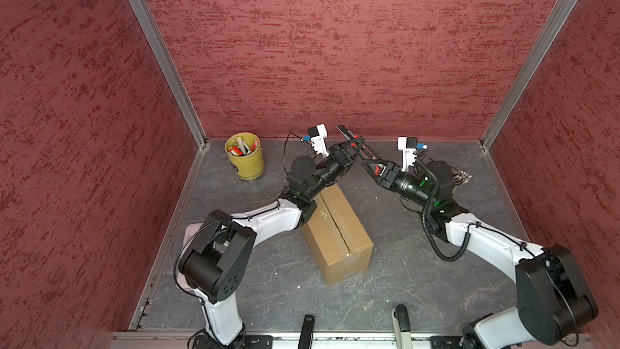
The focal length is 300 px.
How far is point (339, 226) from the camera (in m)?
0.804
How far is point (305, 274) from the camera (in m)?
0.885
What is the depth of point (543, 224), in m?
0.950
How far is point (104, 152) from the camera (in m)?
0.738
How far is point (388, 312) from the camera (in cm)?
81.7
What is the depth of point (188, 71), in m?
1.027
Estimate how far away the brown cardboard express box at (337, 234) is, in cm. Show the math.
Edges: (313, 246), (361, 222)
Real span ≈ 14.5 cm
Span in pixels = √((361 - 313)² + (246 - 222)²) = 54 px
Distance from the camera = focal length · real span / span in pixels = 300 · 14.5 / 54 = 80.6 cm
